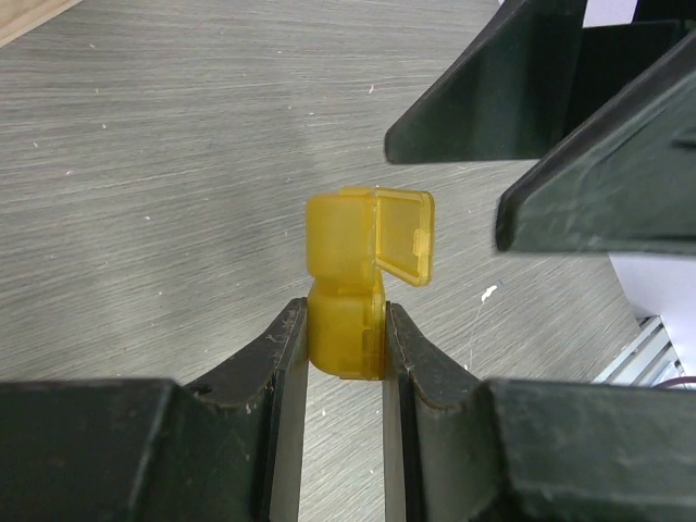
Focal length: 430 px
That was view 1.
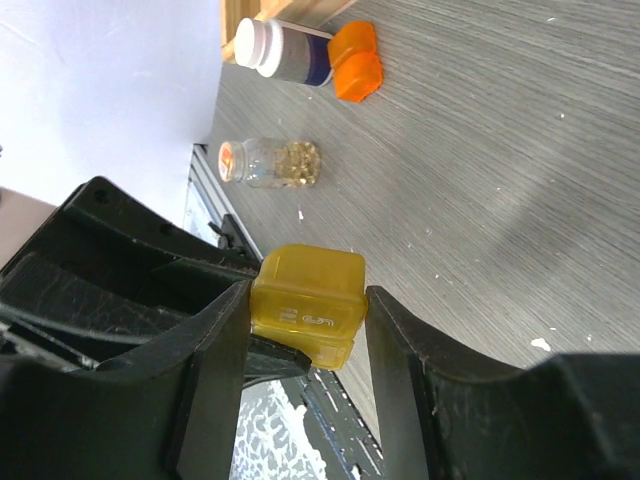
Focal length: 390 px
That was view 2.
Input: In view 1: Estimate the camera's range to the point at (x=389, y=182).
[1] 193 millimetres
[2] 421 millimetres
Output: 2
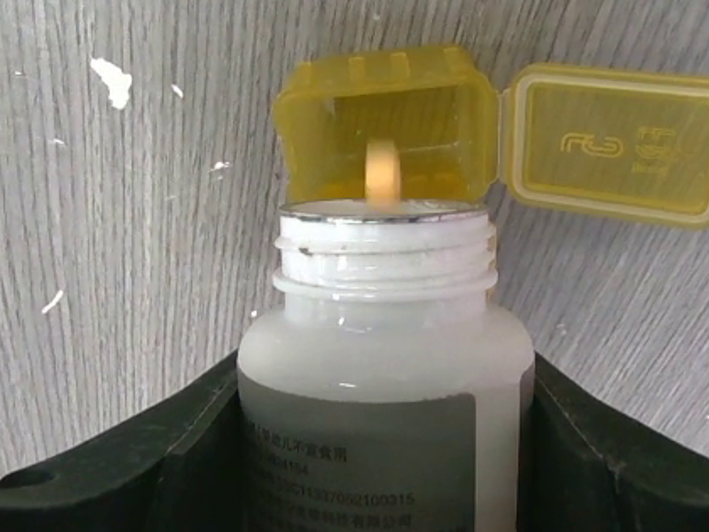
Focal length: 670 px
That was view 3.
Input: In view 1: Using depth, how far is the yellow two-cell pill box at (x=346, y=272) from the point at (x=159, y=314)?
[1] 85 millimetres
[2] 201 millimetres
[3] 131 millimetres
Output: 2
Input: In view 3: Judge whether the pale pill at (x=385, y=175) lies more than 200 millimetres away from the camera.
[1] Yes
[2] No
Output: 2
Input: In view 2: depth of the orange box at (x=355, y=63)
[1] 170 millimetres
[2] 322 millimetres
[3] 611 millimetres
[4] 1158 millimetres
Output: 2
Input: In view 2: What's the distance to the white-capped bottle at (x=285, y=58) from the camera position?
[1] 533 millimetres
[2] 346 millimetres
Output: 2
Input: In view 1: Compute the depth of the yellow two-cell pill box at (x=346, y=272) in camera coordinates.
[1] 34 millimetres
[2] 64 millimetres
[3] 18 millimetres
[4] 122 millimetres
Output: 4
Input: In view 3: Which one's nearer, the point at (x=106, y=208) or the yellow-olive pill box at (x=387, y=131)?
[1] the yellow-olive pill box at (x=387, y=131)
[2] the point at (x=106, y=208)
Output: 1
